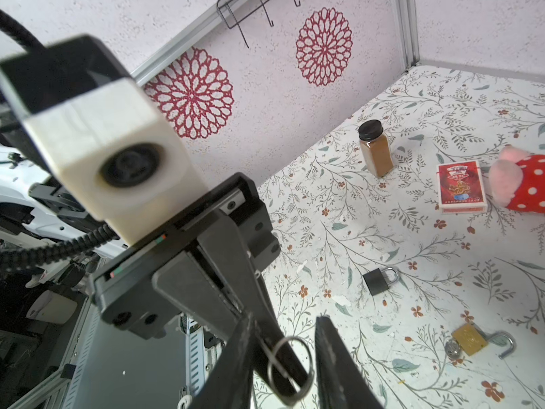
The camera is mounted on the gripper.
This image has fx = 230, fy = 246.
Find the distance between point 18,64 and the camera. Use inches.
Roughly 2.5 in

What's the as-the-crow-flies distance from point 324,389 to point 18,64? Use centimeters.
Roughly 12.6 cm

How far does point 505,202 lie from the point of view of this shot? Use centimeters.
Roughly 28.6 cm

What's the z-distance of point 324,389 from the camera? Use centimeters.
Roughly 7.5 cm

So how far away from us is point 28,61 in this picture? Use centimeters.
Roughly 6.6 cm

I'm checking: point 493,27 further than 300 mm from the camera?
Yes

